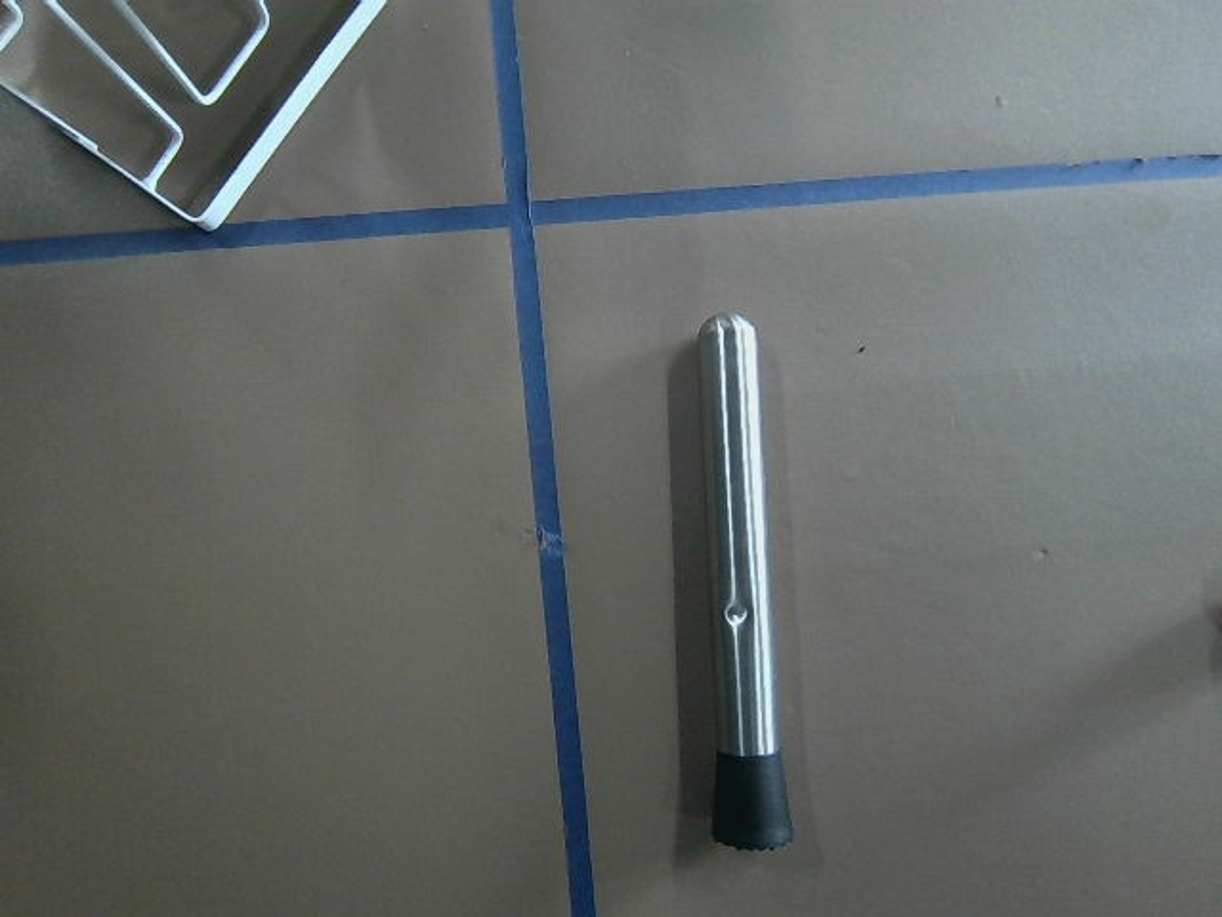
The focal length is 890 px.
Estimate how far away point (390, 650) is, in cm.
35.6
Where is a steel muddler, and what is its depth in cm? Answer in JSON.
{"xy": [743, 595], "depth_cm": 34.7}
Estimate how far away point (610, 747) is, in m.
0.36
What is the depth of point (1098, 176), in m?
0.38
